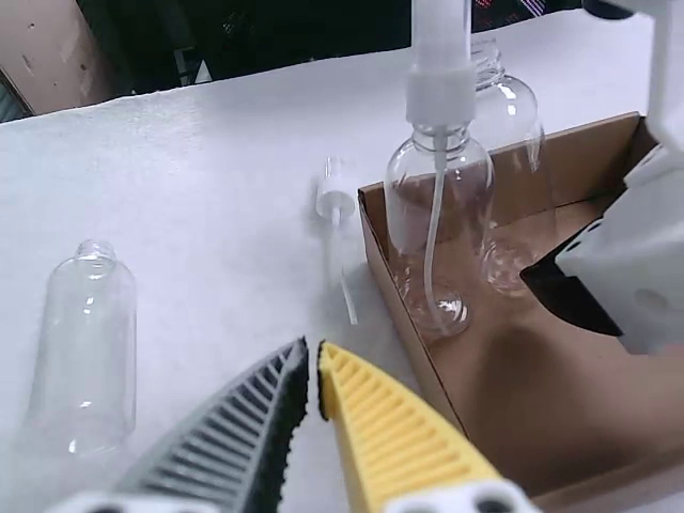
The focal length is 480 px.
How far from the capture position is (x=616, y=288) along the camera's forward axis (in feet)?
0.461

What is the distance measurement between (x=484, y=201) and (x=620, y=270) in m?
0.062

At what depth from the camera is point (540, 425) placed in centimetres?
20.0

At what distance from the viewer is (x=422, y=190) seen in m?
0.177

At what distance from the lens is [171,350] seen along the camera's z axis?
0.245m

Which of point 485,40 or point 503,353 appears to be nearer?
point 503,353

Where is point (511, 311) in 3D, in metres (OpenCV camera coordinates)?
(0.082, 0.026, 0.236)

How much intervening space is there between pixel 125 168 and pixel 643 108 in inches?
14.49

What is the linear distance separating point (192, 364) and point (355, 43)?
1.366 feet

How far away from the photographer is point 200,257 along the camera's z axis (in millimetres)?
286

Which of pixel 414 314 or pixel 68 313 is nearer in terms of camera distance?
pixel 414 314

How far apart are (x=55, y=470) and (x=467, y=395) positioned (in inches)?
7.19

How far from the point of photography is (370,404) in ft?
0.347

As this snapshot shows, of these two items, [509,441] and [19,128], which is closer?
[509,441]

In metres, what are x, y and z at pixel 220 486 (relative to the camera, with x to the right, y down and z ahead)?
(-0.020, 0.038, 0.081)

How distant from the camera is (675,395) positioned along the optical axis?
7.86 inches

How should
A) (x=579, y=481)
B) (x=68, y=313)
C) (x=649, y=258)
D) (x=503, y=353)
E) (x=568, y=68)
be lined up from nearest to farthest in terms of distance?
1. (x=649, y=258)
2. (x=579, y=481)
3. (x=503, y=353)
4. (x=68, y=313)
5. (x=568, y=68)

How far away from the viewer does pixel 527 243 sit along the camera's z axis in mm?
259

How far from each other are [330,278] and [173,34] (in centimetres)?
142.4

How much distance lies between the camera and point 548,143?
0.770 ft

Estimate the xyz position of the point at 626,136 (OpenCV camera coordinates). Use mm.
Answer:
(143, -61, 245)

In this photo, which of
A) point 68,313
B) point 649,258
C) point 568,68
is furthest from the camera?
point 568,68

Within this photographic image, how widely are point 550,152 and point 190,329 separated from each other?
0.667ft
